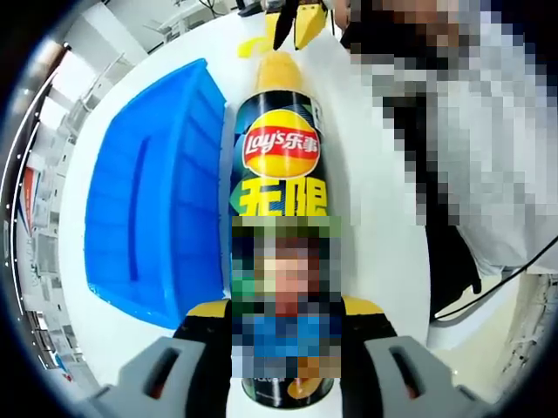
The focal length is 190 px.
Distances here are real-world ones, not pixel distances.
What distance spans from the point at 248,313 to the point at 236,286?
0.052 feet

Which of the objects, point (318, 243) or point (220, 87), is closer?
point (318, 243)

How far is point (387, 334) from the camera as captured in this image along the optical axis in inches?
2.22

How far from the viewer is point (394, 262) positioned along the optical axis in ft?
0.43

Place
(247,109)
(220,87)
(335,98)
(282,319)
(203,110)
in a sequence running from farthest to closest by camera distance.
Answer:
(220,87), (335,98), (203,110), (247,109), (282,319)

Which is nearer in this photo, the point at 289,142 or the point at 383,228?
the point at 289,142

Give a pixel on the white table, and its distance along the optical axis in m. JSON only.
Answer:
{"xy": [375, 218], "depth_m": 0.141}

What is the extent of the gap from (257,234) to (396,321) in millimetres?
146

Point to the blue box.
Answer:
[157, 218]

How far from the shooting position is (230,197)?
0.10 m

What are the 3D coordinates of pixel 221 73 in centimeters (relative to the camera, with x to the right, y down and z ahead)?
(-9.7, -21.4, 21.1)

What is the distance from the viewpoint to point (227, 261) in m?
0.15

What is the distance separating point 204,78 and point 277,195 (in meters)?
0.14

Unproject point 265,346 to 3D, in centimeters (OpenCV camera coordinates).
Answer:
(-1.0, 6.7, 7.4)

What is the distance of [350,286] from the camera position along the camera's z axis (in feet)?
0.44

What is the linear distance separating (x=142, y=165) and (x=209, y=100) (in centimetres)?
14.6

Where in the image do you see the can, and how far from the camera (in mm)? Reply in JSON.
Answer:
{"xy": [279, 218], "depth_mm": 87}

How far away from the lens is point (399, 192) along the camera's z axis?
0.14 meters

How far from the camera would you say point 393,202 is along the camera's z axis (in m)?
0.14

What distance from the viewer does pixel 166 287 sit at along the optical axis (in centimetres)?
8.2
